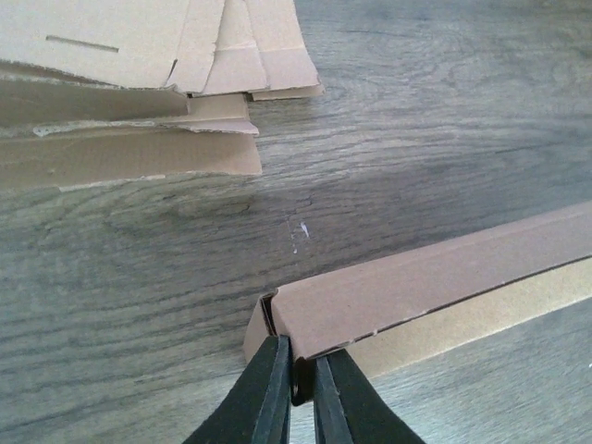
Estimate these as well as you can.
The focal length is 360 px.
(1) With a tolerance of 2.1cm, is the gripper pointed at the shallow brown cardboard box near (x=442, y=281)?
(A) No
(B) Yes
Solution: (A) No
